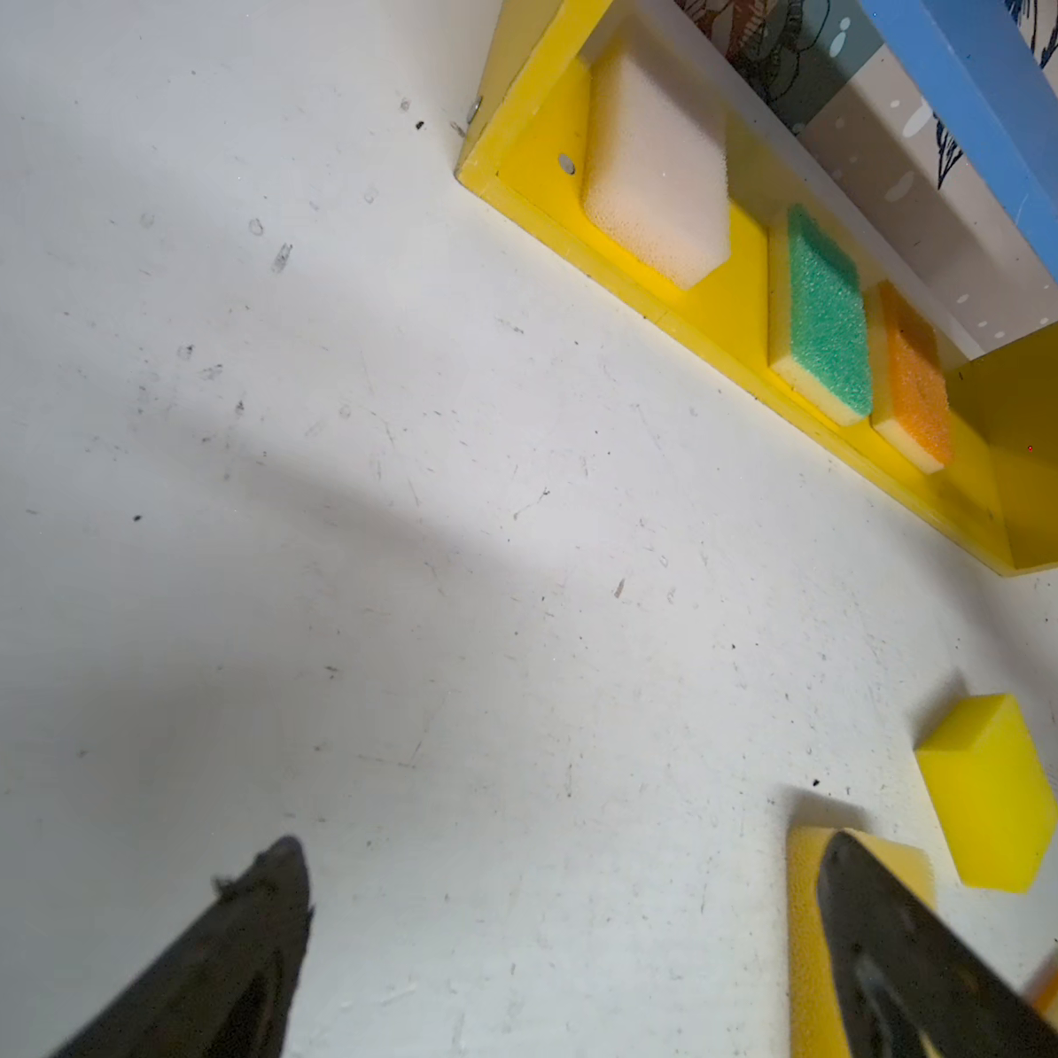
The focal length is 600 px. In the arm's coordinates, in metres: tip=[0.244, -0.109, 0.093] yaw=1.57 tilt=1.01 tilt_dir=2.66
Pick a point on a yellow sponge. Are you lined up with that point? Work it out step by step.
Yellow sponge: pixel (981, 766)
Spot straight below the gripper: (361, 832)
Offset right in the image ≈ 0.317 m
Offset up in the image ≈ 0.016 m
Image right, in the arm's axes = (cos(yaw), sin(yaw)) = (cos(1.57), sin(1.57)) = (0.001, 1.000)
Image up, in the arm's axes = (-sin(yaw), cos(yaw)) = (-1.000, 0.001)
Move = offset right × image right + offset up × image up = 0.317 × (0.001, 1.000) + 0.016 × (-1.000, 0.001) = (-0.016, 0.317) m
Target = tip + move = (0.244, -0.109) + (-0.016, 0.317) = (0.228, 0.208) m
Length of the move = √((-0.016)² + 0.317²) = 0.317 m
Lined up (within 0.02 m)? 0.317 ≥ 0.02, so no
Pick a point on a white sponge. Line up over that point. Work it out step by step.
White sponge: pixel (656, 182)
Spot straight below the gripper: (361, 832)
Offset right in the image ≈ 0.087 m
Offset up in the image ≈ 0.239 m
Image right, in the arm's axes = (cos(yaw), sin(yaw)) = (cos(1.57), sin(1.57)) = (0.001, 1.000)
Image up, in the arm's axes = (-sin(yaw), cos(yaw)) = (-1.000, 0.001)
Move = offset right × image right + offset up × image up = 0.087 × (0.001, 1.000) + 0.239 × (-1.000, 0.001) = (-0.239, 0.087) m
Target = tip + move = (0.244, -0.109) + (-0.239, 0.087) = (0.005, -0.022) m
Length of the move = √((-0.239)² + 0.087²) = 0.254 m
Already lined up (within 0.02 m)? 0.254 ≥ 0.02, so no
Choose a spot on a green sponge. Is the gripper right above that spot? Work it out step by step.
Green sponge: pixel (821, 360)
Spot straight below the gripper: (361, 832)
Offset right in the image ≈ 0.216 m
Offset up in the image ≈ 0.210 m
Image right, in the arm's axes = (cos(yaw), sin(yaw)) = (cos(1.57), sin(1.57)) = (0.001, 1.000)
Image up, in the arm's axes = (-sin(yaw), cos(yaw)) = (-1.000, 0.001)
Move = offset right × image right + offset up × image up = 0.216 × (0.001, 1.000) + 0.210 × (-1.000, 0.001) = (-0.210, 0.216) m
Target = tip + move = (0.244, -0.109) + (-0.210, 0.216) = (0.034, 0.107) m
Length of the move = √((-0.210)² + 0.216²) = 0.301 m
Lined up (within 0.02 m)? 0.301 ≥ 0.02, so no
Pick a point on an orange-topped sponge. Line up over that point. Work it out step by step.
Orange-topped sponge: pixel (910, 389)
Spot straight below the gripper: (361, 832)
Offset right in the image ≈ 0.323 m
Offset up in the image ≈ 0.232 m
Image right, in the arm's axes = (cos(yaw), sin(yaw)) = (cos(1.57), sin(1.57)) = (0.001, 1.000)
Image up, in the arm's axes = (-sin(yaw), cos(yaw)) = (-1.000, 0.001)
Move = offset right × image right + offset up × image up = 0.323 × (0.001, 1.000) + 0.232 × (-1.000, 0.001) = (-0.232, 0.323) m
Target = tip + move = (0.244, -0.109) + (-0.232, 0.323) = (0.012, 0.214) m
Length of the move = √((-0.232)² + 0.323²) = 0.398 m
Already lined up (within 0.02 m)? 0.398 ≥ 0.02, so no
